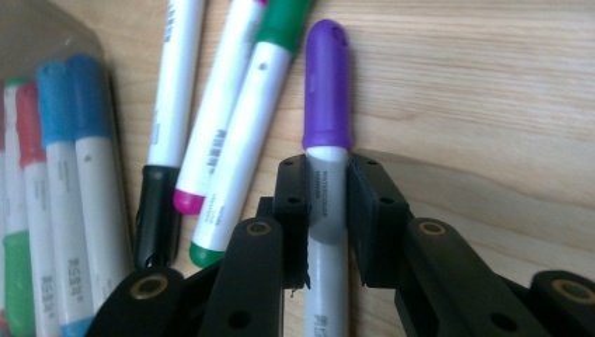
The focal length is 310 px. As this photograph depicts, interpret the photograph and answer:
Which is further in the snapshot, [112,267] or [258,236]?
[112,267]

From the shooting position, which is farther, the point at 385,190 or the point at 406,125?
the point at 406,125

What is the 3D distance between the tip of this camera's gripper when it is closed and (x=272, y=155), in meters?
0.026

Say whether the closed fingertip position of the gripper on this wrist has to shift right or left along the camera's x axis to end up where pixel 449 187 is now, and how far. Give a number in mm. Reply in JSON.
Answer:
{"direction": "right", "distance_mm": 42}

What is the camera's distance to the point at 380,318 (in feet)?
0.341

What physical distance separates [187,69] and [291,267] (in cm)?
9.9

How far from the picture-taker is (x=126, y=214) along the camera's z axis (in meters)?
0.143

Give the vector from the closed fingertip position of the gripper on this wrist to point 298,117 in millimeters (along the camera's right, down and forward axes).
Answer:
(-8, -27, 11)

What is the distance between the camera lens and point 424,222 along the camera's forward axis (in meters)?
0.071

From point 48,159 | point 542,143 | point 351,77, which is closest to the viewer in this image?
point 542,143

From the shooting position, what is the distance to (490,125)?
0.099 meters

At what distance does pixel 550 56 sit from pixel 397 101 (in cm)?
4.7

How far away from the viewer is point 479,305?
0.049 meters

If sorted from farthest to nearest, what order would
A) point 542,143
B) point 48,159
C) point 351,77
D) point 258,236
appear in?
point 48,159 > point 351,77 > point 542,143 > point 258,236

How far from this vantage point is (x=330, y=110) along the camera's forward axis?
91 mm

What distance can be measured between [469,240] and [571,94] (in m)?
0.054

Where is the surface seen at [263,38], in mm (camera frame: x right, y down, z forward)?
(-13, -49, 114)

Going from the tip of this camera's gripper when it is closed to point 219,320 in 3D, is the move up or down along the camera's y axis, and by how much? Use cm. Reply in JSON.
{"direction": "down", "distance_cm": 1.8}

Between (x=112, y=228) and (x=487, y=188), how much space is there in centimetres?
14.8

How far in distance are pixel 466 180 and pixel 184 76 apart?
0.118m

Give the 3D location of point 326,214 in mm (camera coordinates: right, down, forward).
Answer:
(9, 13, 89)

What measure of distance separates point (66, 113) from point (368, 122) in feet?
0.462

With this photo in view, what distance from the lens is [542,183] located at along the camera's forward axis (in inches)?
3.64

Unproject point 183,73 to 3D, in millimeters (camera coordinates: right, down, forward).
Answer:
(-50, -41, 132)

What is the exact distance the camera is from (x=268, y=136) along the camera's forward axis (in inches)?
5.01

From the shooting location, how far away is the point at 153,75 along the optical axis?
15.4cm
